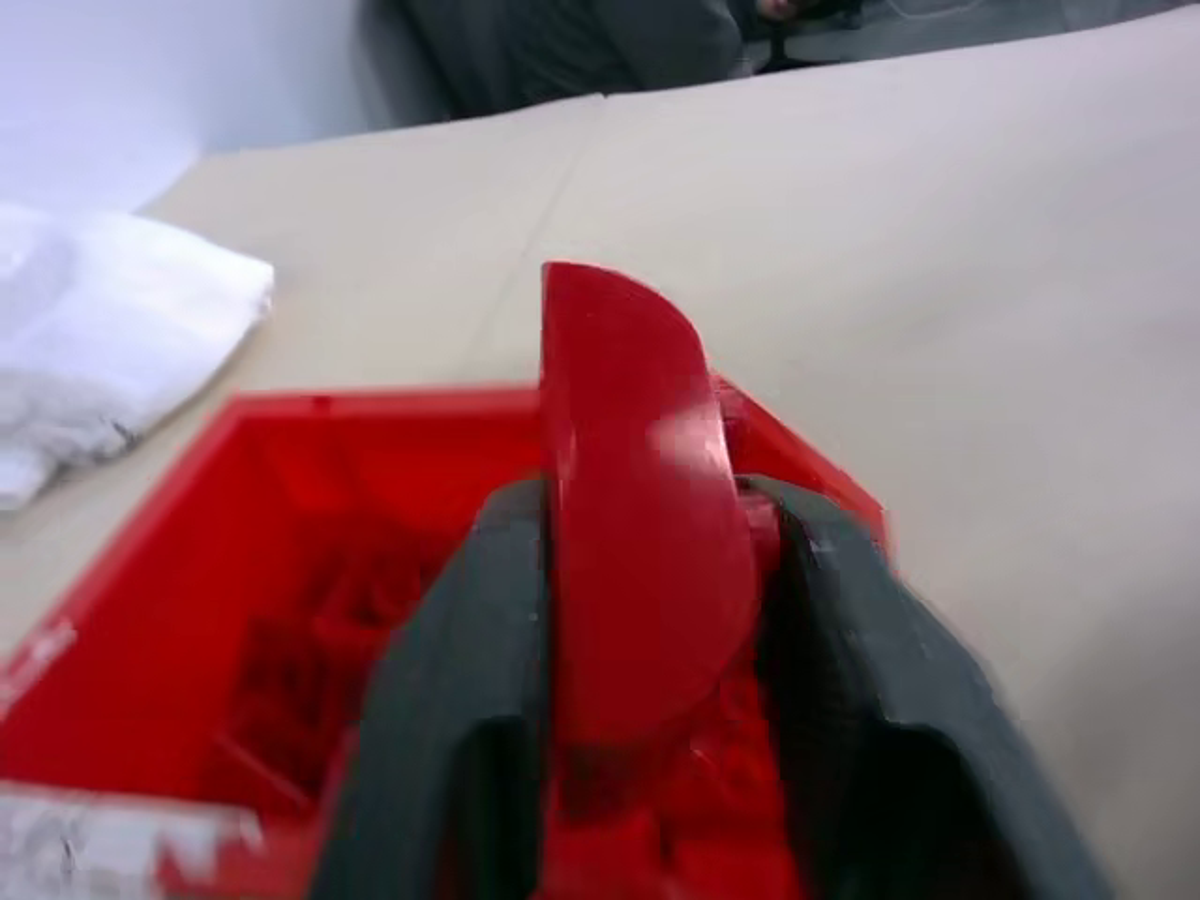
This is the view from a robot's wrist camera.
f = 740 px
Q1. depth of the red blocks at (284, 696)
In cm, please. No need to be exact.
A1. 21 cm

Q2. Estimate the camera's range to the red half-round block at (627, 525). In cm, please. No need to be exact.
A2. 7 cm

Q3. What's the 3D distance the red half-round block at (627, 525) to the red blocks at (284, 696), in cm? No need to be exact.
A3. 17 cm

